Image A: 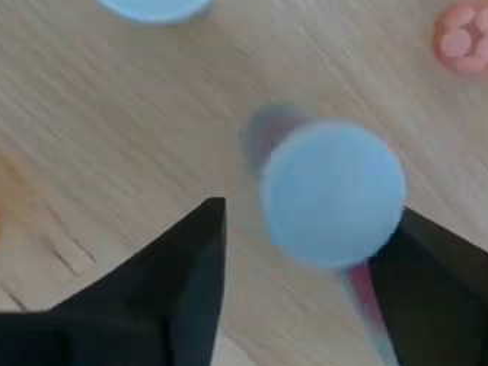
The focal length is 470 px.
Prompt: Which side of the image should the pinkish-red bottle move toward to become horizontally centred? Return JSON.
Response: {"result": "left"}

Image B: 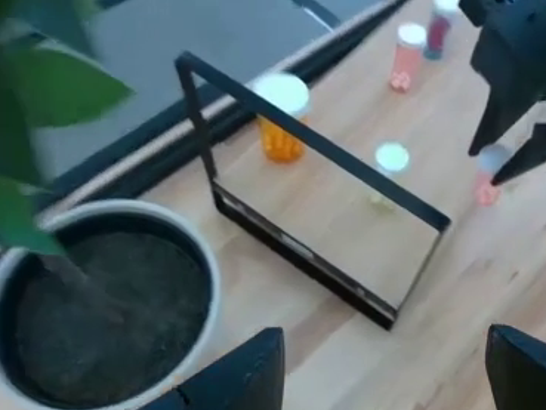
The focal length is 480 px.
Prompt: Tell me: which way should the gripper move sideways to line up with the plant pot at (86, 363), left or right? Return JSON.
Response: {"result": "left"}

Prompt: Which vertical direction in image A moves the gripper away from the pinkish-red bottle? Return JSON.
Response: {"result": "down"}

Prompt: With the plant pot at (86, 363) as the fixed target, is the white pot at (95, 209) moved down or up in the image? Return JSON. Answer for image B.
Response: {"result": "down"}

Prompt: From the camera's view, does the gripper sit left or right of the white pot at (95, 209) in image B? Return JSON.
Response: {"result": "right"}

